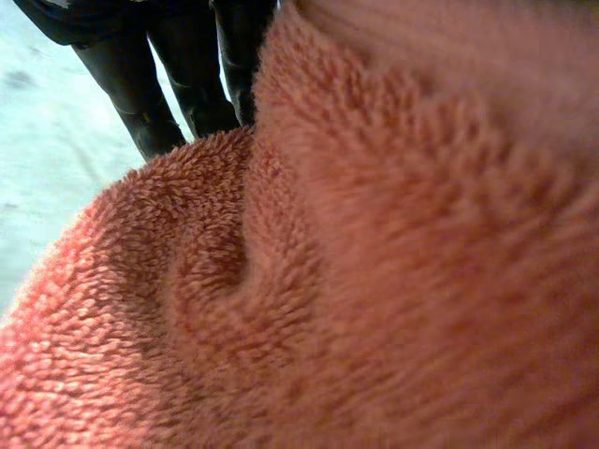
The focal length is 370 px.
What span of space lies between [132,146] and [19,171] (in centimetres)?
18.5

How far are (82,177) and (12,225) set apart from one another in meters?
0.130

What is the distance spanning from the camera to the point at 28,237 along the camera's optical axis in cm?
57.3

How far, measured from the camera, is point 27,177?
24.18 inches

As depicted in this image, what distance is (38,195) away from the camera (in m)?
0.605

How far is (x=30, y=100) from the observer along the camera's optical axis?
26.65 inches

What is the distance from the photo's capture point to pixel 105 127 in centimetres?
69.4

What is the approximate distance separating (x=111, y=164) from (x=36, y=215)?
0.149 metres

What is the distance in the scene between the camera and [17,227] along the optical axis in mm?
574

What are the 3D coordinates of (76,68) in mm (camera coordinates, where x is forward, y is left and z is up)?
(735, 453, 322)

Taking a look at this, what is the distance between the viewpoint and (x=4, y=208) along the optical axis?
22.92 inches

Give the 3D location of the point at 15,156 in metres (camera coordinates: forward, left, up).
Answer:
(0.624, 0.488, 0.122)

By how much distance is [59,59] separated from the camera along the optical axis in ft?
2.410

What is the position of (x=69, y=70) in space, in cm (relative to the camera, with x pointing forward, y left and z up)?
(72.9, 46.2, 31.5)

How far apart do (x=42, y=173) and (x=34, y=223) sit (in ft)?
0.312

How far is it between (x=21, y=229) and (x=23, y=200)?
5.3 centimetres

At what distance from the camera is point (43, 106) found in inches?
26.75
